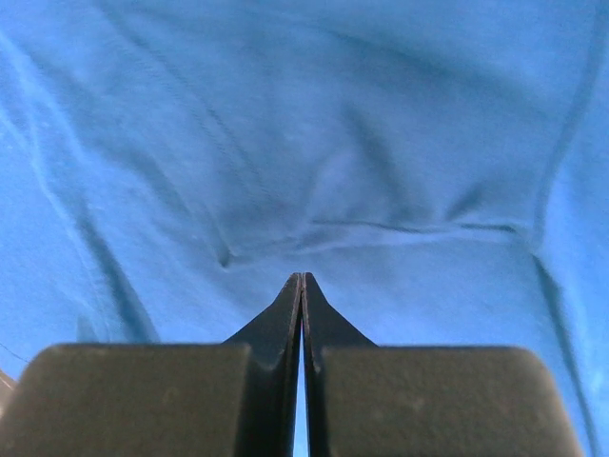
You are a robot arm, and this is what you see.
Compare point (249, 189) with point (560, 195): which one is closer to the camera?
Point (560, 195)
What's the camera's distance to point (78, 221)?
About 18.1cm
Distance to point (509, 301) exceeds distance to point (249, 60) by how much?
About 2.7cm
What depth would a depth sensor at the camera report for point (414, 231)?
About 15.5cm
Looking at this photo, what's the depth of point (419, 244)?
About 15.8cm
